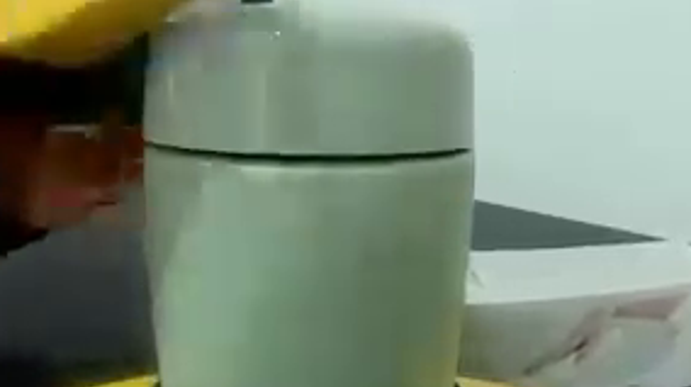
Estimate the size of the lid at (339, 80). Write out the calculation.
Physical span ~ 5.0 cm
Endpoints: (148, 75), (471, 85)
Apparent span = sqrt((471 - 148)**2 + (85 - 75)**2) = 323 px
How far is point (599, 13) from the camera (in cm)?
52.5
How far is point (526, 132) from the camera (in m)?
0.619
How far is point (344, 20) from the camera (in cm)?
6.6
